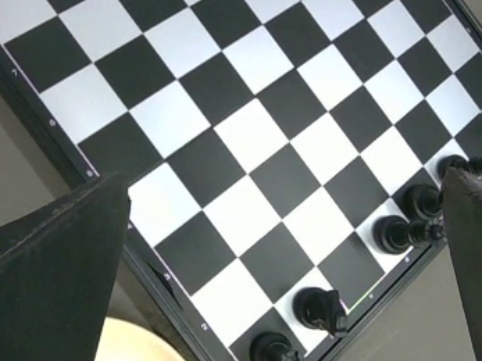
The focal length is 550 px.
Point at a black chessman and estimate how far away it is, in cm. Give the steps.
Location: (320, 310)
Opposite edges: (320, 289), (320, 329)
Size in pixels = 329 - 289 = 40 px
Real size ≈ 2.2 cm
Depth = focal length × real size / size in pixels = 550 × 2.2 / 40 = 30.2 cm
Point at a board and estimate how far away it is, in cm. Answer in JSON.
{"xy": [236, 38], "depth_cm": 35.2}
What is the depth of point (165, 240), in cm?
30.6
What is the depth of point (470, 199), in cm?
12.6
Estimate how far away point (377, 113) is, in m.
0.374
